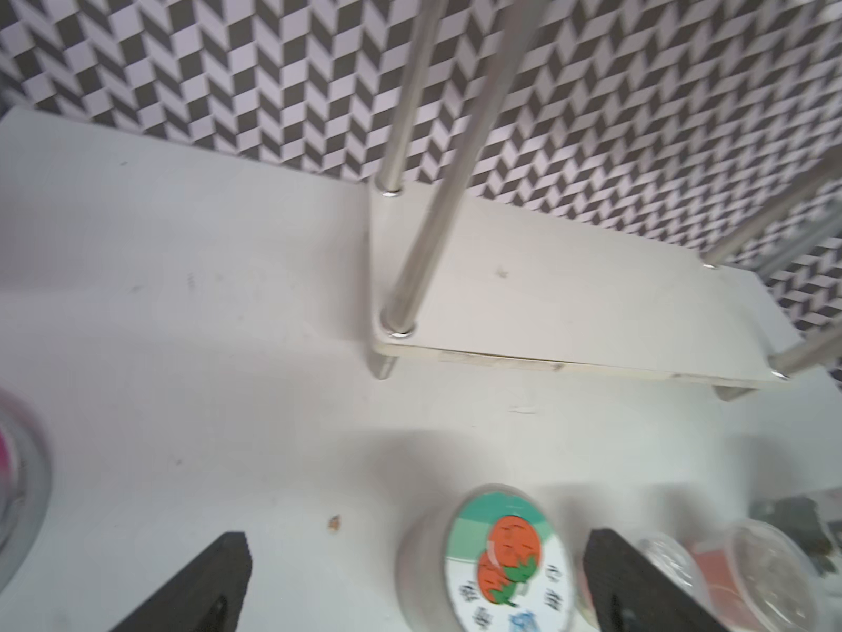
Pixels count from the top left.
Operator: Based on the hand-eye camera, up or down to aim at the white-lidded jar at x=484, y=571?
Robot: down
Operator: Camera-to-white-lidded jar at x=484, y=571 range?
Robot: about 187mm
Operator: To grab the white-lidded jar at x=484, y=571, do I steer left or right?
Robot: right
